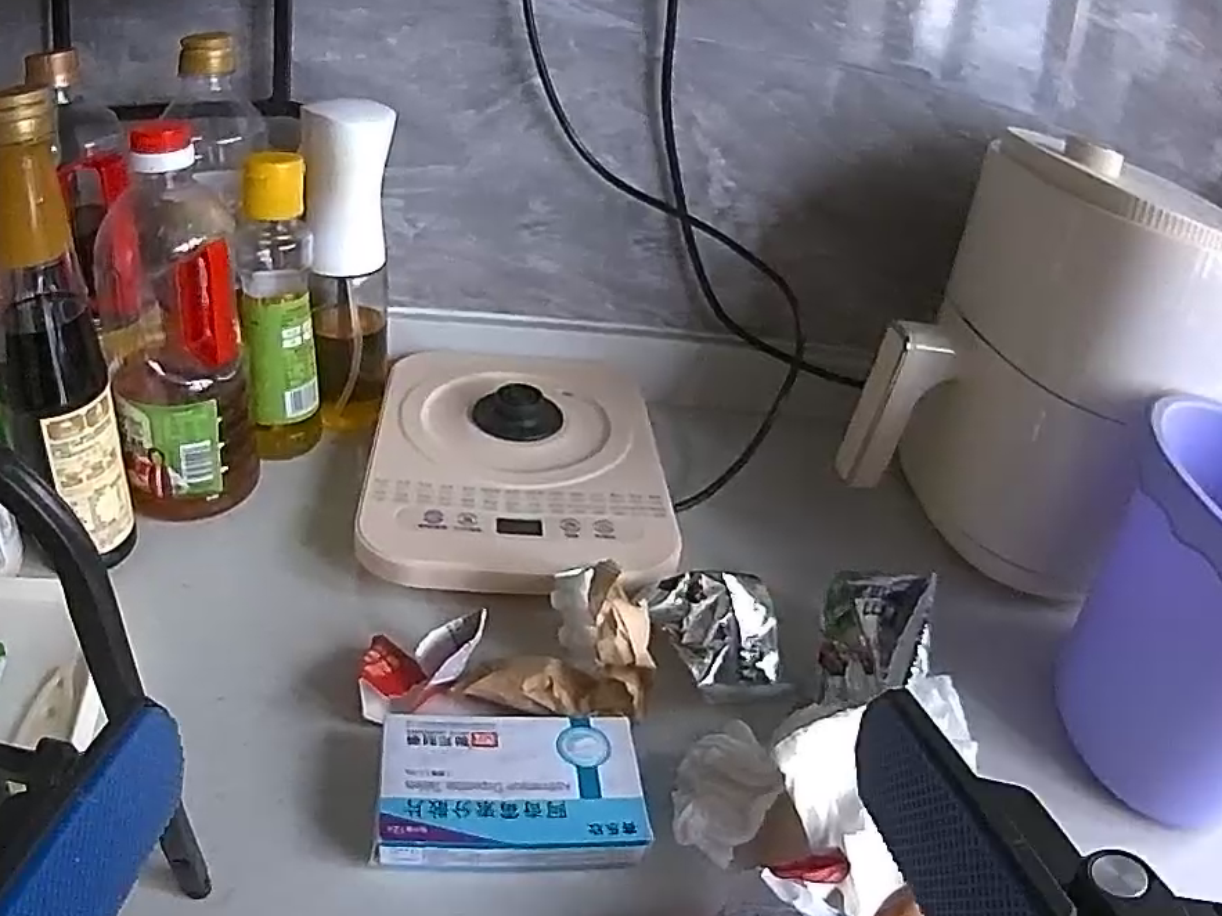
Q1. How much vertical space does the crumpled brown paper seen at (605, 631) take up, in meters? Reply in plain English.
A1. Its top is 0.071 m up.

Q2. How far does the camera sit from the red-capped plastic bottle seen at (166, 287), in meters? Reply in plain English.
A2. Maybe 0.394 m.

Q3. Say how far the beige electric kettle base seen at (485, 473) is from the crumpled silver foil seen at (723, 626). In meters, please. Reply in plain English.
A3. Approximately 0.168 m.

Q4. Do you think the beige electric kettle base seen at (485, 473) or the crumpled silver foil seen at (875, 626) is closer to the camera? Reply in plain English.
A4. The crumpled silver foil is nearer the lens.

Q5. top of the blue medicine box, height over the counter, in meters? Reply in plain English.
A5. It reaches 0.023 m.

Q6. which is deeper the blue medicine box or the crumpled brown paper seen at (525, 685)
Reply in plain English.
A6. The crumpled brown paper is the more distant one.

